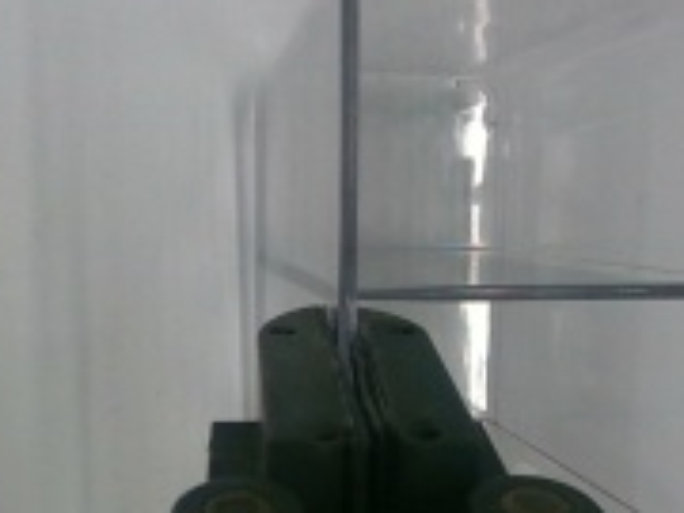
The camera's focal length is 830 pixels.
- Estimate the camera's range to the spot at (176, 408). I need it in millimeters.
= 194
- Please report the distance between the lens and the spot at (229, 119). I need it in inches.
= 7.8
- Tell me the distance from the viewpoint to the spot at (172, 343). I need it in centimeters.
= 19.4
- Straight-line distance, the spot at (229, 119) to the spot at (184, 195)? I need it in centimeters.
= 2.1
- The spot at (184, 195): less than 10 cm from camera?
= Nope
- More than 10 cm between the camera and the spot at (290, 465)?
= Nope
